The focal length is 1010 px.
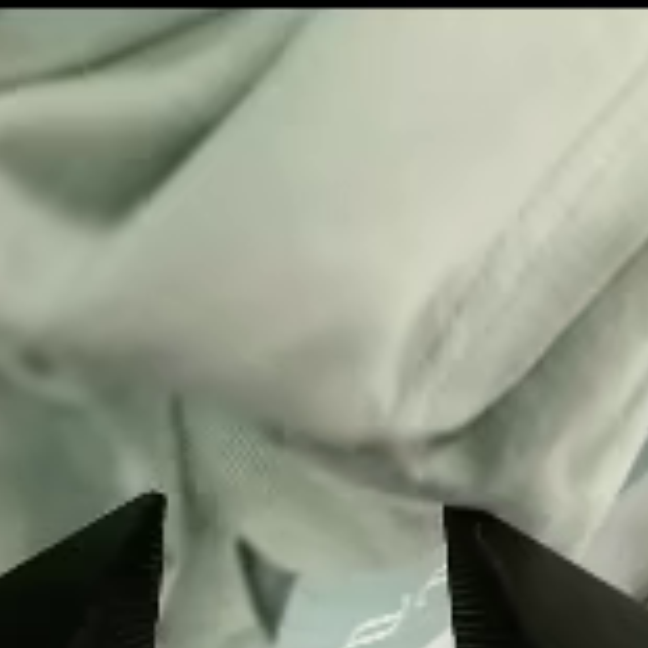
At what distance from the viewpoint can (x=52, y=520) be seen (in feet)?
0.734

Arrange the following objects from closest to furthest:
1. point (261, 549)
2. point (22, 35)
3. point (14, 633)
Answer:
1. point (14, 633)
2. point (22, 35)
3. point (261, 549)

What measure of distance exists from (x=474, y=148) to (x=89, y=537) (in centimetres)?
21.5

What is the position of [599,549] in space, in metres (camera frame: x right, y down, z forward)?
(0.103, 0.084, 0.372)

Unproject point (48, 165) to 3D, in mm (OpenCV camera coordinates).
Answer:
(-58, -33, 213)

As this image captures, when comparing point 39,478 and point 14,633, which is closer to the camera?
point 14,633

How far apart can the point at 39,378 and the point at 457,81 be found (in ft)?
0.469

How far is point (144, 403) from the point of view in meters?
0.236

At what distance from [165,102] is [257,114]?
2.5 cm

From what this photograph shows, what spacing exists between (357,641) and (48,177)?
0.162m

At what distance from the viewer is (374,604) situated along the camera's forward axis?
29.3cm

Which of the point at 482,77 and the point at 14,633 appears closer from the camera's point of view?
the point at 14,633

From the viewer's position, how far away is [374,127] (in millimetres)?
267

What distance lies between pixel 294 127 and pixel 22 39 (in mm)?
71

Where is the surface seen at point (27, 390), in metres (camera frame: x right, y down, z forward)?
(-0.064, 0.014, 0.217)

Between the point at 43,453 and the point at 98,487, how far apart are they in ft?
0.053

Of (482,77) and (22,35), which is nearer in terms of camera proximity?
(22,35)

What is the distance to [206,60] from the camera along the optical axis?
0.765ft

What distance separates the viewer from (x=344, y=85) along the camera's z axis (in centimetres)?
25.9

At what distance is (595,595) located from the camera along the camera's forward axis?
0.298 feet

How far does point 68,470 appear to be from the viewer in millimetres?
225

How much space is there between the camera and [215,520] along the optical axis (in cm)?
25.3

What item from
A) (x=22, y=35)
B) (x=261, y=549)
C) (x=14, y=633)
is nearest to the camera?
(x=14, y=633)
